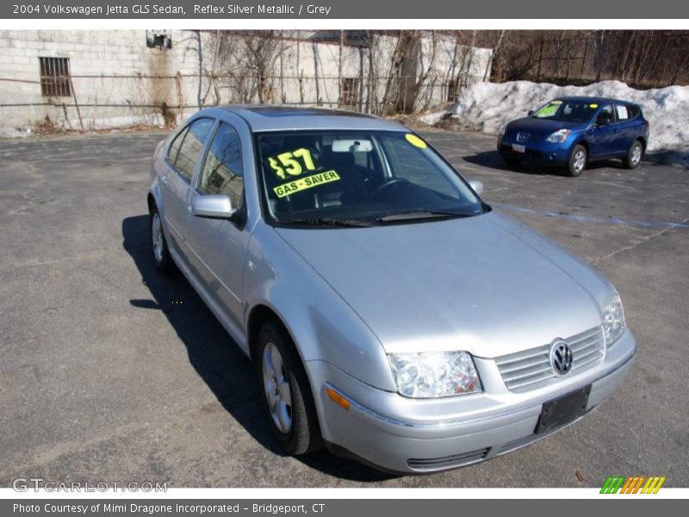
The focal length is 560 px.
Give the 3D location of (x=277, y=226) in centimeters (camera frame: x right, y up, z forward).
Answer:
(-37, 18, 311)

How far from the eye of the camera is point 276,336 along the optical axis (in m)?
2.77

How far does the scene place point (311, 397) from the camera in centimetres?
261

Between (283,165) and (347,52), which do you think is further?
(347,52)

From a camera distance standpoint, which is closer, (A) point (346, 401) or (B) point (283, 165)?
(A) point (346, 401)

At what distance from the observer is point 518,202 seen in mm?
9312

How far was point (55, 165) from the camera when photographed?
446 inches

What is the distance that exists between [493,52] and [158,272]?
2502 centimetres

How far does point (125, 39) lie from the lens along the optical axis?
1833 cm

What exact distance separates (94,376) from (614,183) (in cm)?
1121

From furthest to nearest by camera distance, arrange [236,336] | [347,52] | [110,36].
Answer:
[347,52]
[110,36]
[236,336]

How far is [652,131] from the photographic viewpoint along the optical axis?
17141 mm

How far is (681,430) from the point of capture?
327cm

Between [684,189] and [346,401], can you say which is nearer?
[346,401]

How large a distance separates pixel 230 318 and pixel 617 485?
2.33 meters

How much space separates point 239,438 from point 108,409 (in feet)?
2.70

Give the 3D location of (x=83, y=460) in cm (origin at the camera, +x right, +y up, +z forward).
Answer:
(-131, -101, 282)

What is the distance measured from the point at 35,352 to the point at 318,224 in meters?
2.23

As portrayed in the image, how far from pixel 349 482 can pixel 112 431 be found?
1.32m

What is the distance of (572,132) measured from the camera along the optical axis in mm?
11992

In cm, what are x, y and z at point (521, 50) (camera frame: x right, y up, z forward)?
(869, 1022, 2773)

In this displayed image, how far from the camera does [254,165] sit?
3414mm

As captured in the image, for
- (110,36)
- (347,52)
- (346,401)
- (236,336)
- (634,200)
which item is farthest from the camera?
(347,52)
